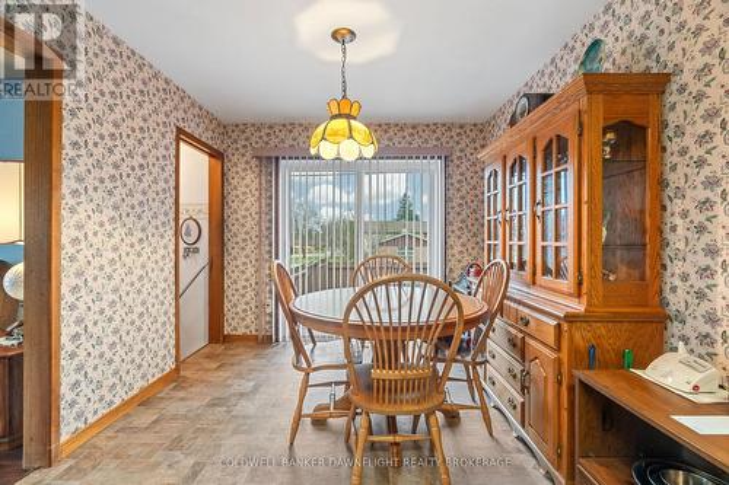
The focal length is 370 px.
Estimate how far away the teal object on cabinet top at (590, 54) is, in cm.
217.0
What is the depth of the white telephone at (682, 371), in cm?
140.2
